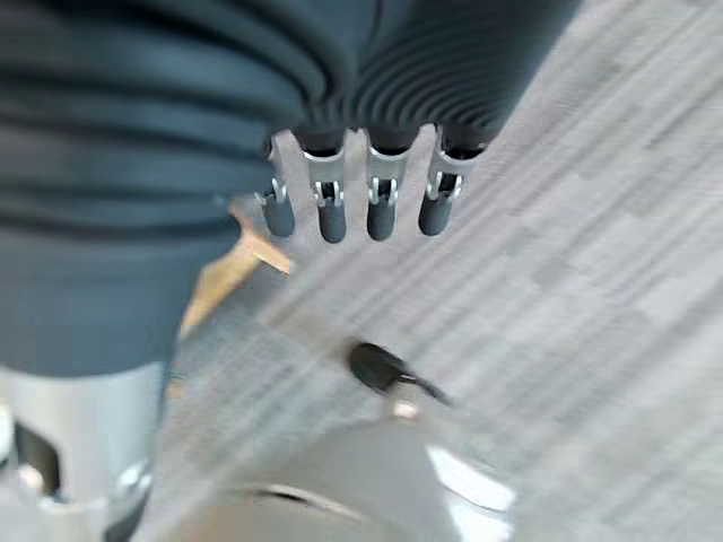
Relative to the camera, the spot at (349, 247) sits at a depth of 64.7 cm.
The distance between the lens and the spot at (464, 304) is 62.4 cm.
Along the camera's viewing axis, the spot at (601, 146) is 60.1 cm out.
The 3D distance between the spot at (464, 304) and the spot at (367, 291) comes to 17.1 cm.
Taking depth into account, the spot at (676, 20) and the spot at (601, 146) are 26.0 cm apart.
The spot at (623, 252) appears at a camera distance of 59.3 cm.
